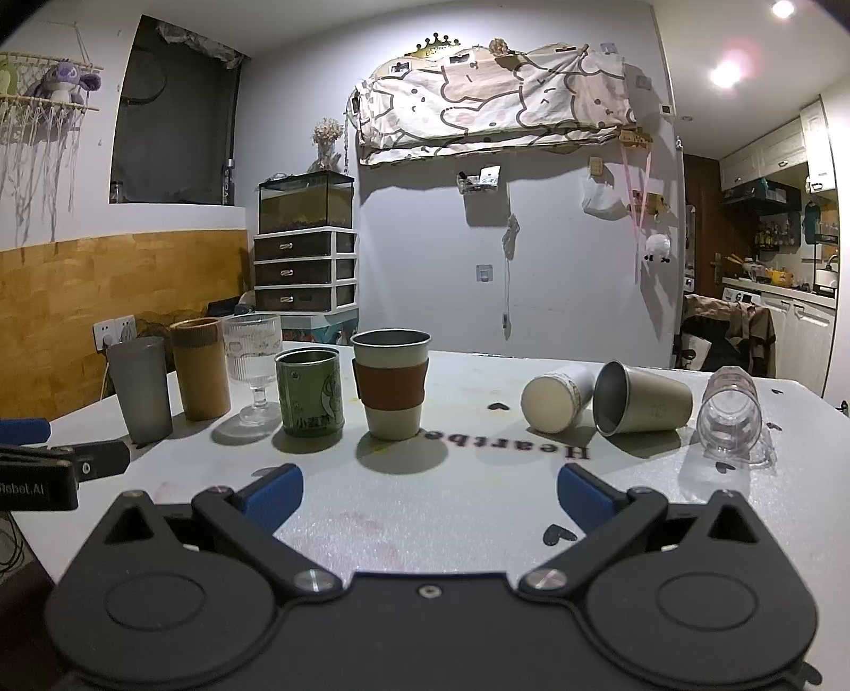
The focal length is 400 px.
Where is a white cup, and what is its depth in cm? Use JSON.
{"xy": [393, 351], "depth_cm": 36.8}
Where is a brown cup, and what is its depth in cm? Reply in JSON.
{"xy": [196, 339], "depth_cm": 40.6}
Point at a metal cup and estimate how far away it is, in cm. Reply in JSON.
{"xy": [308, 372], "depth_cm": 38.7}
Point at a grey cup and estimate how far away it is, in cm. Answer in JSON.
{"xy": [137, 363], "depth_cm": 33.8}
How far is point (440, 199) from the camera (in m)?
1.242
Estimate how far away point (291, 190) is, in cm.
118.7
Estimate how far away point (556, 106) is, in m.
1.007
